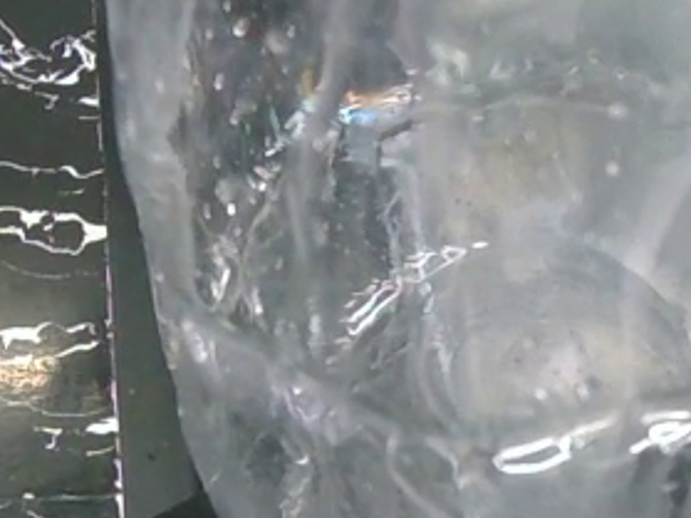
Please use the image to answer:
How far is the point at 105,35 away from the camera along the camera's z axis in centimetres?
58.9

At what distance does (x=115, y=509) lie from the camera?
0.437 metres

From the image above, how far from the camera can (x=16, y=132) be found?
1.740 feet

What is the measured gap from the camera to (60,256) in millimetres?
501

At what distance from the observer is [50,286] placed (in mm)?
489

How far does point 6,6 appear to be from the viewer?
0.575m
